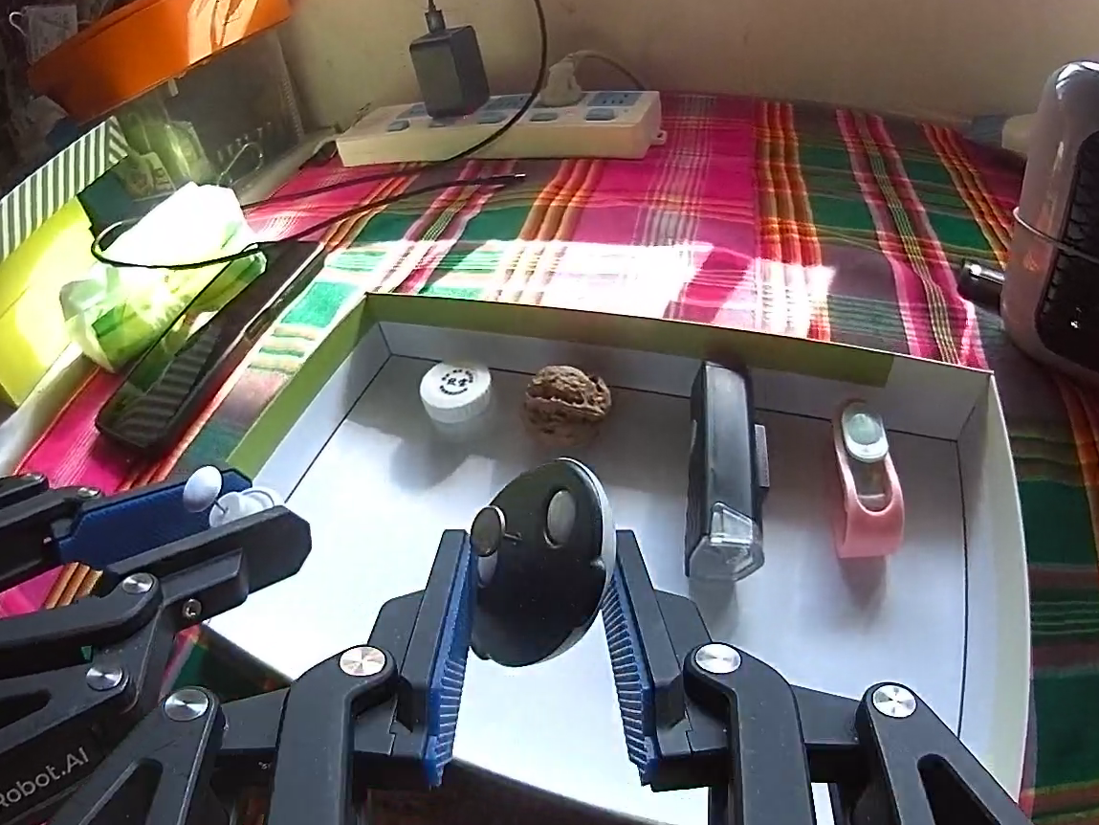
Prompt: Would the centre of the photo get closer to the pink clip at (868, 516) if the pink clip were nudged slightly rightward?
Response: No.

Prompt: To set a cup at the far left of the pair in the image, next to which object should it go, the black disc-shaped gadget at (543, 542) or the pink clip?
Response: The black disc-shaped gadget.

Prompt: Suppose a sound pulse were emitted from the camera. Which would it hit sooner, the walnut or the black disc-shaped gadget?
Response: The black disc-shaped gadget.

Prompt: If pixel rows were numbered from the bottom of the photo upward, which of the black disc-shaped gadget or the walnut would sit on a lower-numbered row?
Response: The black disc-shaped gadget.

